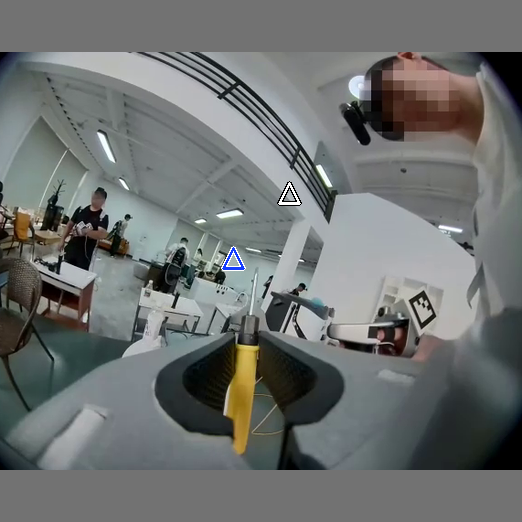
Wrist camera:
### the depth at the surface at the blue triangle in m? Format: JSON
{"value_m": 5.80}

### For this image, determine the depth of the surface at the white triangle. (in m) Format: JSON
{"value_m": 2.02}

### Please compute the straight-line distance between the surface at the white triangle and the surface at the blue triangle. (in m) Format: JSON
{"value_m": 4.22}

